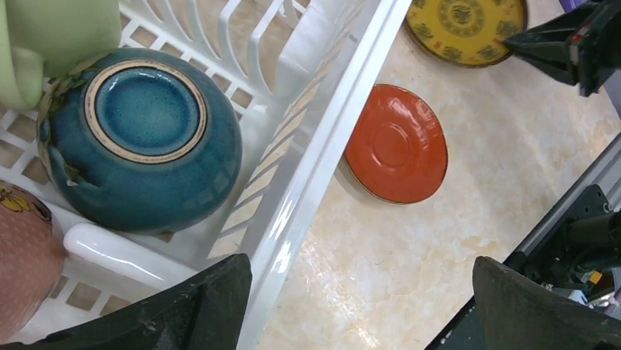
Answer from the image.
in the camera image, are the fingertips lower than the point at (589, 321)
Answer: no
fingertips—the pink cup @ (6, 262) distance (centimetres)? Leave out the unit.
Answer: 13.5
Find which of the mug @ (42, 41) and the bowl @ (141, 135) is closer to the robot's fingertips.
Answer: bowl
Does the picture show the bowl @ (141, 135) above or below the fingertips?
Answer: above
